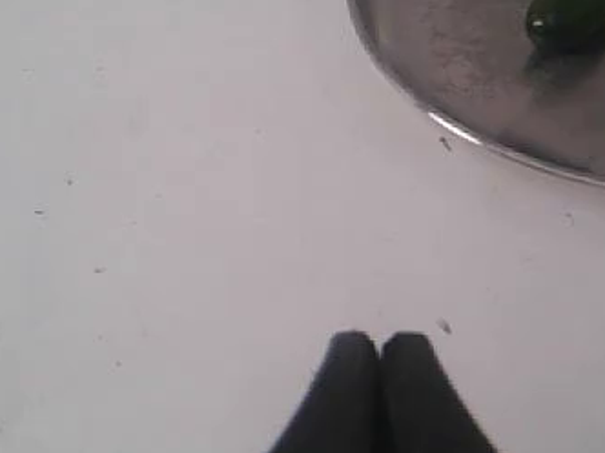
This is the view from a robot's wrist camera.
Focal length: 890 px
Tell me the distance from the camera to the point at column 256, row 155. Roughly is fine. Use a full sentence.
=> Measured from the camera, the point at column 256, row 155 is 306 mm away.
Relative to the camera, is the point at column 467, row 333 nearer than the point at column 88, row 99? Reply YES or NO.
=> YES
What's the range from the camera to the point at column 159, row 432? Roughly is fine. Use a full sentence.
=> The camera sees the point at column 159, row 432 at a depth of 241 mm.
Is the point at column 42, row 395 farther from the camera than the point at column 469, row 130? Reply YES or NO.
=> NO
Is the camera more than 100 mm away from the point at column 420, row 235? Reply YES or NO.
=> YES
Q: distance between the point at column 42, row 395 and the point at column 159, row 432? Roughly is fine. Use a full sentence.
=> The straight-line distance between the point at column 42, row 395 and the point at column 159, row 432 is 36 mm.
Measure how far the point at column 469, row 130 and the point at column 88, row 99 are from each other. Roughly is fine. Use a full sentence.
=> Measured point to point, the point at column 469, row 130 and the point at column 88, row 99 are 143 mm apart.
